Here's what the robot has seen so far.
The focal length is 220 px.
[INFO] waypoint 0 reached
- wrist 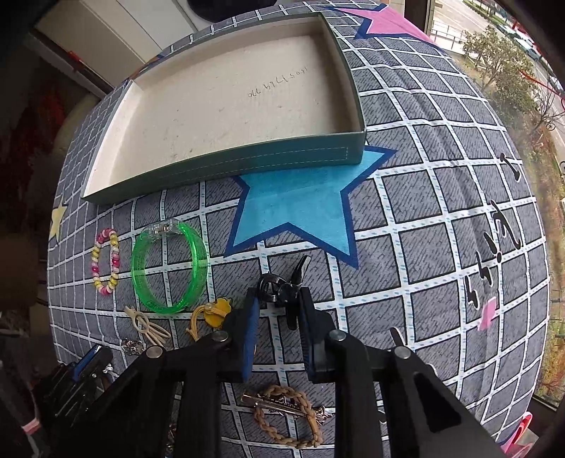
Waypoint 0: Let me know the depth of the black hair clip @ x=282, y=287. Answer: 120 millimeters
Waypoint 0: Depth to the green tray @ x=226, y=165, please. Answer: 141 millimeters
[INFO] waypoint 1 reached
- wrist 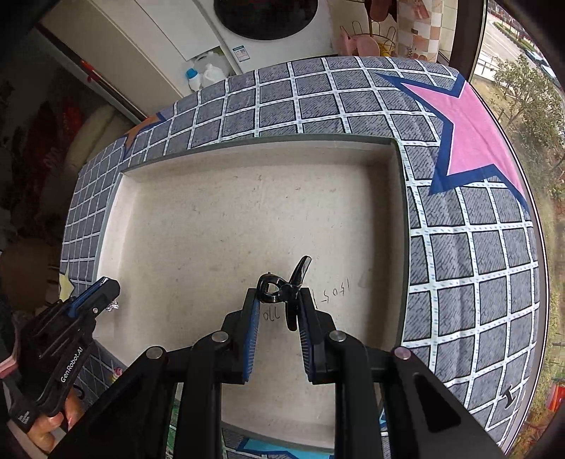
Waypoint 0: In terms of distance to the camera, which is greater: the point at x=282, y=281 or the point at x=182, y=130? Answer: the point at x=182, y=130
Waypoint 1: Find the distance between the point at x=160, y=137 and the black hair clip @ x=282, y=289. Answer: 273 millimeters
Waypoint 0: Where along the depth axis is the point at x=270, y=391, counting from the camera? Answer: 119 millimeters
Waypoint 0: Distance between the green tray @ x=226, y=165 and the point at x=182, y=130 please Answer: 92 millimeters
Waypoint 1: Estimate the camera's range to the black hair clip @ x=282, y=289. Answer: 119 millimeters
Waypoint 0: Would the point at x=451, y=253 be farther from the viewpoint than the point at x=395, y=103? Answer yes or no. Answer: no
